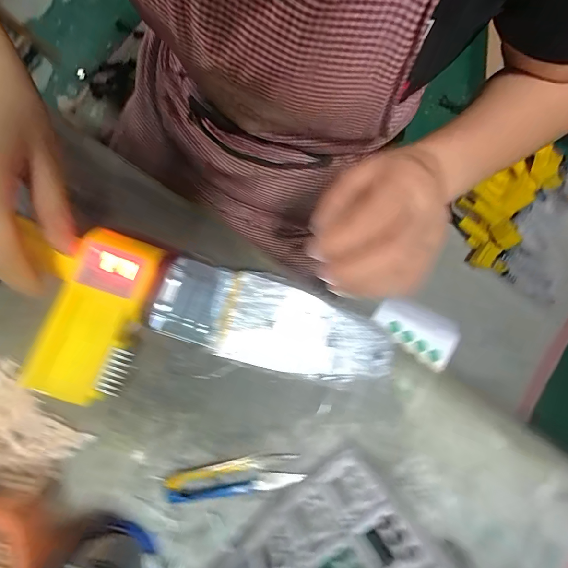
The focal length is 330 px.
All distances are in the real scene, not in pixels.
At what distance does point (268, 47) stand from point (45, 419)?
313 millimetres

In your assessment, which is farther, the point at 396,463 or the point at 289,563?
the point at 396,463

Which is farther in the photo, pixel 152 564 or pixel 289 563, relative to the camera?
pixel 152 564

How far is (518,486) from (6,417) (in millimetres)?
395

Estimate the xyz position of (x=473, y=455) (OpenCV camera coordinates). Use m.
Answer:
(0.147, 0.134, 0.259)

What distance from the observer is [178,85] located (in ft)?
1.310

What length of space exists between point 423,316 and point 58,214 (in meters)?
0.283

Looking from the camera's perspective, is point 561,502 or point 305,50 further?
point 561,502

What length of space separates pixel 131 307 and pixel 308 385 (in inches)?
5.56

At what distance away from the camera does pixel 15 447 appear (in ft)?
0.823

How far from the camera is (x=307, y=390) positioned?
0.848 ft

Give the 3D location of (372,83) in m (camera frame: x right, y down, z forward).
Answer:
(0.061, -0.137, 0.228)

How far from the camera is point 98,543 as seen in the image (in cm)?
23.6

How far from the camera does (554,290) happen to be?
3.378 ft

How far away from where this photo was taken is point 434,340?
28.4 centimetres

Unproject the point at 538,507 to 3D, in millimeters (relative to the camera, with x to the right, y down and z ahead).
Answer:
(193, 169, 252)

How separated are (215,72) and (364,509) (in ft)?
1.064

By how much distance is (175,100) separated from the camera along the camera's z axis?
0.406 meters

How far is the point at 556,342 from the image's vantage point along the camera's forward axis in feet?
3.503

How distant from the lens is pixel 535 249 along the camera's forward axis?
3.453ft

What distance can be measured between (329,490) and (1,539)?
0.655 feet
